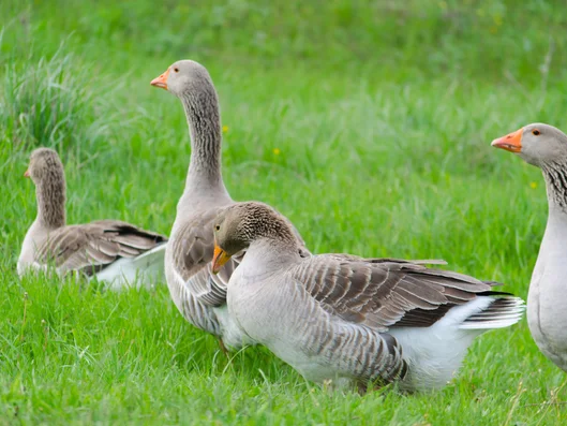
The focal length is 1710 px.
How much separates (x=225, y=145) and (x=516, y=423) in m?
12.0

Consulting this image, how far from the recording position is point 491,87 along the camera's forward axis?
28.7 m

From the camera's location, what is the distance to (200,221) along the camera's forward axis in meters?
12.5

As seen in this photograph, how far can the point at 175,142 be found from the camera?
767 inches

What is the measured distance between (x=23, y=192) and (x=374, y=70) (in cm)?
1583

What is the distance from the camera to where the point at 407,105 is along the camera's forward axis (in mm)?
22762

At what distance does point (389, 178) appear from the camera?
63.6 ft

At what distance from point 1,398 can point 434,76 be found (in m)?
23.3

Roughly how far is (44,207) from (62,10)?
56.1 feet

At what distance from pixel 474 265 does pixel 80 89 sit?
4546 mm

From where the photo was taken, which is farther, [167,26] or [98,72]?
[167,26]

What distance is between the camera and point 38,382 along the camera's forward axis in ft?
29.5

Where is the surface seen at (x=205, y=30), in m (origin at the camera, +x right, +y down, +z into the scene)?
(-1.46, -3.40, 31.97)

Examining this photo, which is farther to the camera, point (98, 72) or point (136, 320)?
point (98, 72)

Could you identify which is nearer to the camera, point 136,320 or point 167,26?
point 136,320

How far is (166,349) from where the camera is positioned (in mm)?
11580

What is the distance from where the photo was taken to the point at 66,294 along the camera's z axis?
12027 mm

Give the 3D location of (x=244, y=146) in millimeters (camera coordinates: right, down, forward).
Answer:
(-467, -805, 20735)

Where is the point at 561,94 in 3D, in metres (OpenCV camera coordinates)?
(4.08, -1.73, 25.16)

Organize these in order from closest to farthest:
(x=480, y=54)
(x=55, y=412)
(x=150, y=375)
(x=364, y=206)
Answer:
(x=55, y=412) < (x=150, y=375) < (x=364, y=206) < (x=480, y=54)

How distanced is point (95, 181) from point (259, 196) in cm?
177

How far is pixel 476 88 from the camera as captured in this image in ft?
94.6

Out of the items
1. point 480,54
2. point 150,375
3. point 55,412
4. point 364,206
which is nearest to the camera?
point 55,412
